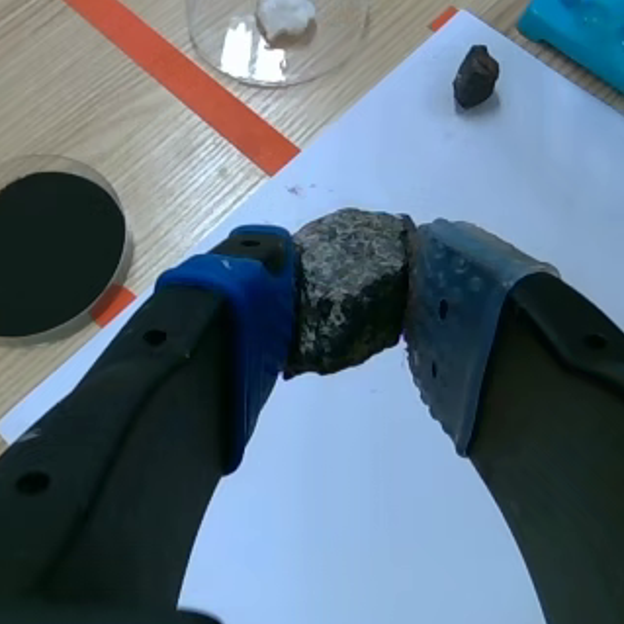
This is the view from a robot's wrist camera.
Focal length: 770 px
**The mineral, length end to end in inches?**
I make the mineral about 1.2 in.

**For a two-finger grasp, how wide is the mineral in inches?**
About 0.8 in.

